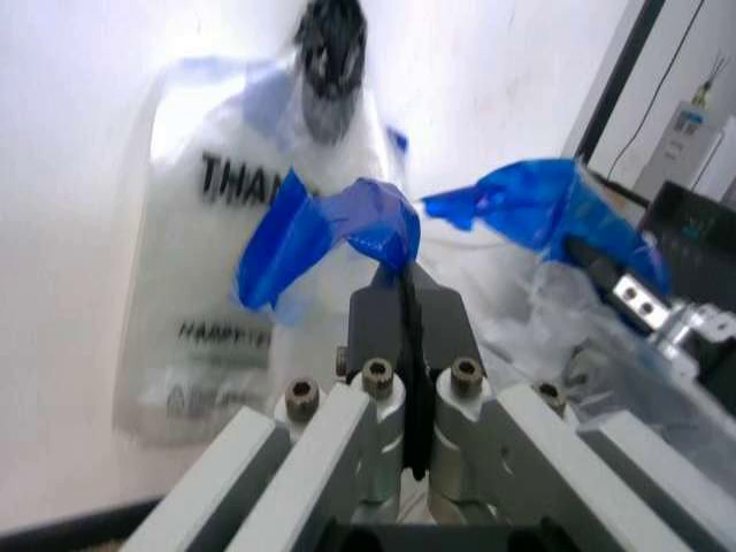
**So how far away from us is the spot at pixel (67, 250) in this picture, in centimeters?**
36.8 cm

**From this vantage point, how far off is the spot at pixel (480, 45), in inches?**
20.1 in

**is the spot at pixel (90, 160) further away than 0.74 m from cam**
no

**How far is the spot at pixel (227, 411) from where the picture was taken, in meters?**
0.448 m

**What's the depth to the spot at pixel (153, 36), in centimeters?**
33.3 cm

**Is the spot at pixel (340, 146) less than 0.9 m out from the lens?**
yes

